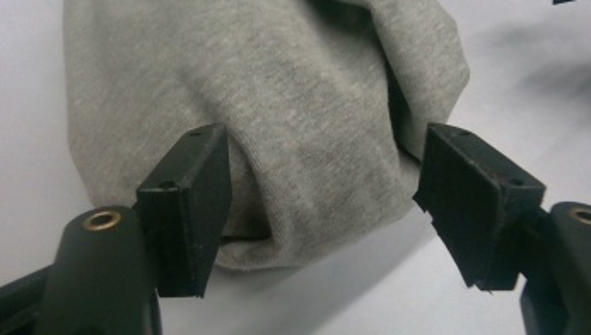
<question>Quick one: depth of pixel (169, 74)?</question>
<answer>10.9 cm</answer>
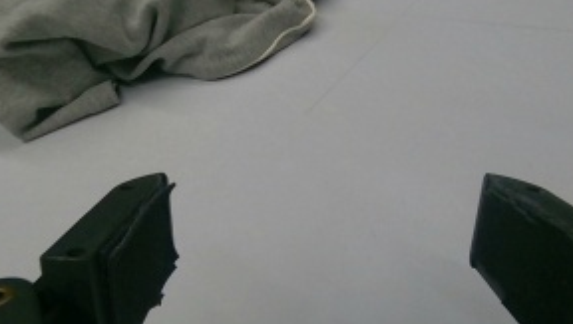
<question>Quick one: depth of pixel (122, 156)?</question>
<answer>24.2 cm</answer>
